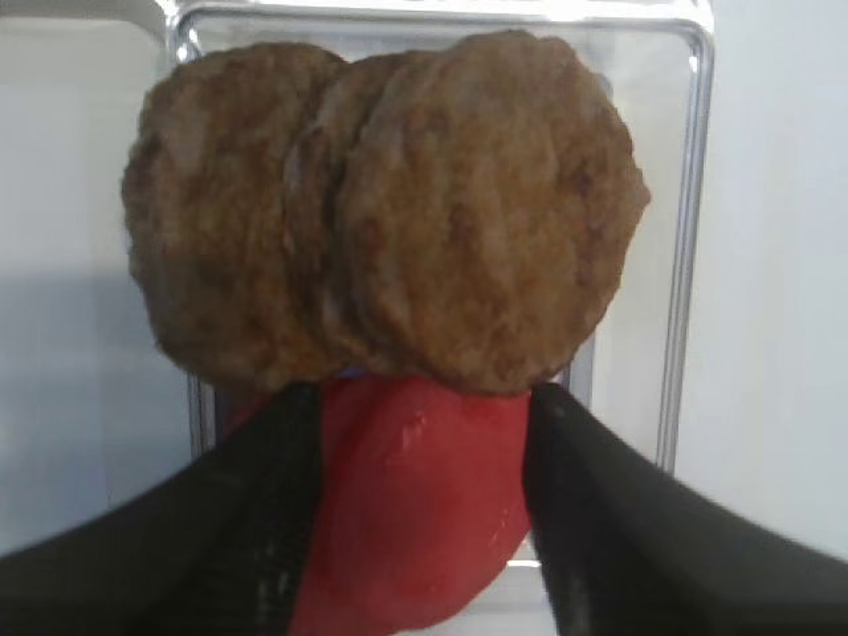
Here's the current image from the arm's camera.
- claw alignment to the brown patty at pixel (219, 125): 4.6 centimetres left and 5.1 centimetres up
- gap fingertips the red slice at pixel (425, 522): 8.7 centimetres
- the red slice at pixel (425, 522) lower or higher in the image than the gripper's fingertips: lower
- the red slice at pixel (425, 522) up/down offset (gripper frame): 6.8 centimetres down
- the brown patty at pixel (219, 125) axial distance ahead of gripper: 4.4 centimetres
